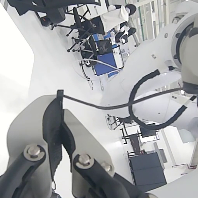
Question: What's the depth to pixel (177, 144) in m? Roughly is fine. Answer in a sentence.
Answer: Pixel (177, 144) is at a depth of 6.8 m.

Question: Find the difference in distance from the camera, pixel (67, 49) versus pixel (38, 58). [m] Roughly is fine. Answer in a sentence.
Answer: The offset in depth of pixel (67, 49) relative to pixel (38, 58) is 1.5 m.

Question: Give me the depth of pixel (78, 24). [m] Roughly is fine. Answer in a sentence.
Answer: Seen from the camera, pixel (78, 24) lies at a depth of 4.1 m.

